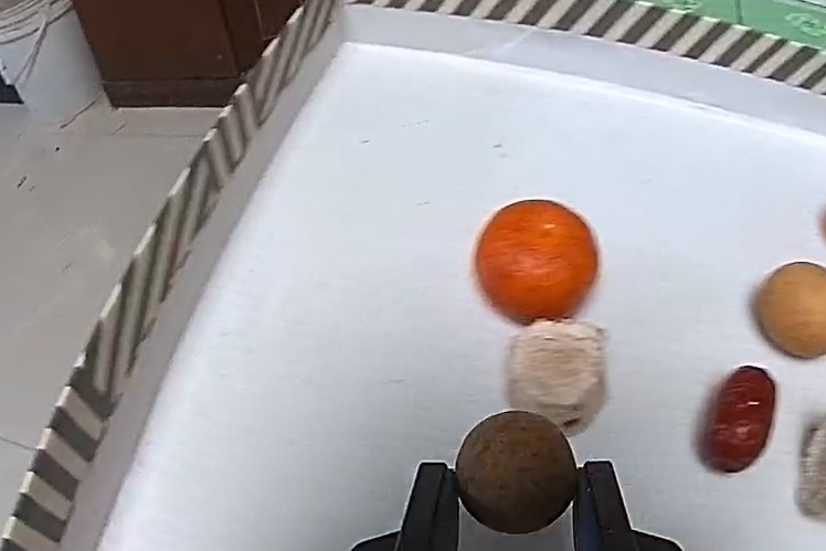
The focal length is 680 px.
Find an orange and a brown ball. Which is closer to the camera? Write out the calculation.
Orange: at (536, 257), depth ≈ 16.8 cm
Brown ball: at (511, 467), depth ≈ 11.3 cm
Comparison: 11.3 < 16.8
Answer: brown ball
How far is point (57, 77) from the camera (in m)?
1.348
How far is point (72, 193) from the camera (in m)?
1.263
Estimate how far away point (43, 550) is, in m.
0.110
